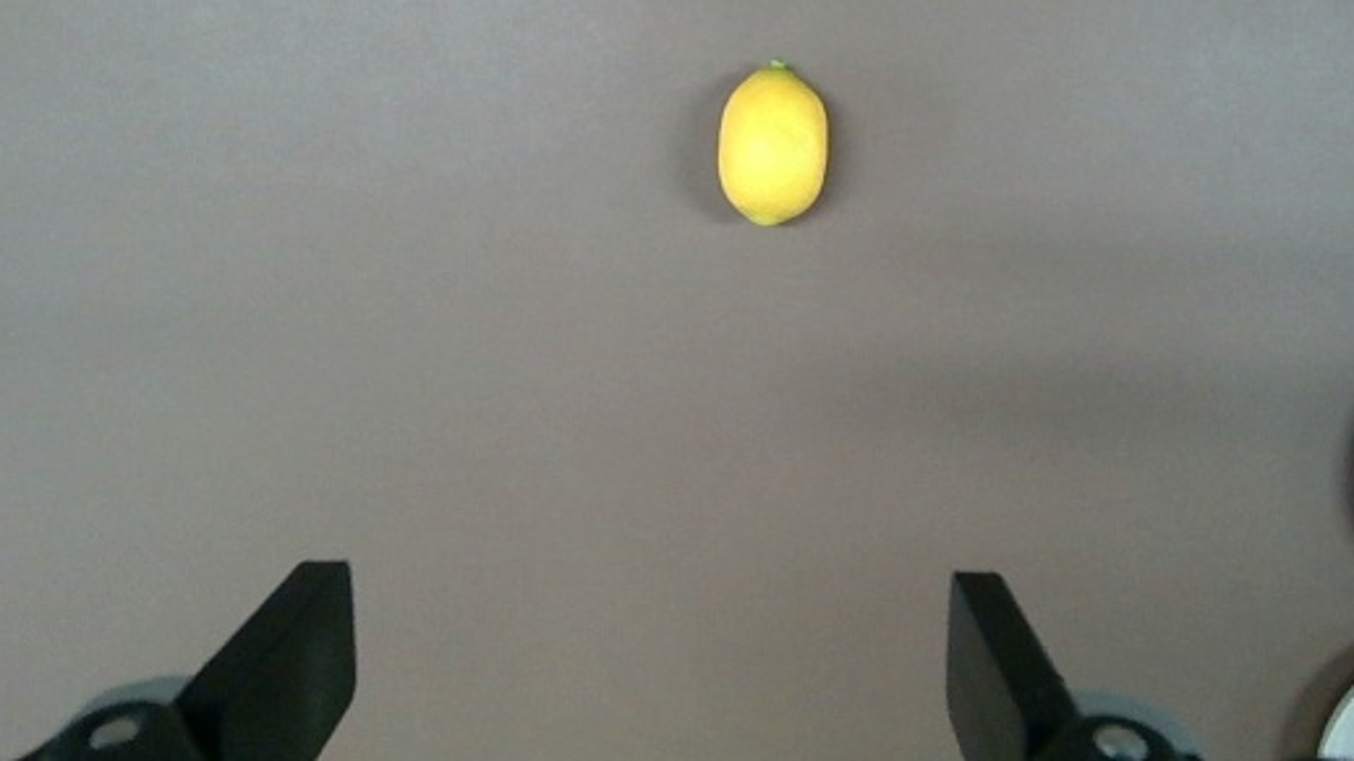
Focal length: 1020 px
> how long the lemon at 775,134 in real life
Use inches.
approximately 3.5 in
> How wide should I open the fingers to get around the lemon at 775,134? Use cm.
approximately 5.9 cm
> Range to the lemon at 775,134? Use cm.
approximately 55.4 cm
